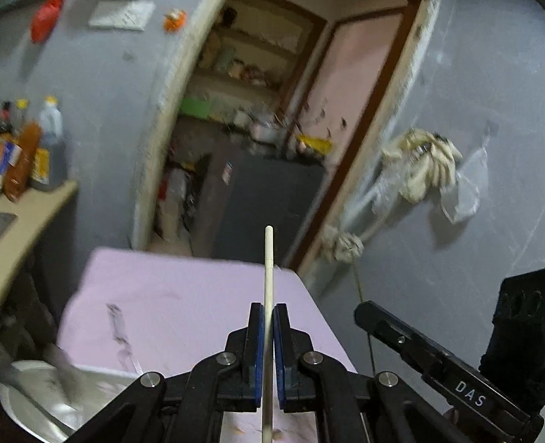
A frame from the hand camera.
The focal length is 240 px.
Which is farther out, pixel 357,346 or pixel 171,201? Answer: pixel 171,201
Which of pixel 183,203 and pixel 436,106 is at the greater distance from the camera? Answer: pixel 183,203
How far off is pixel 363,52 from whoever took this picture in feet? Number only. Answer: 3.8
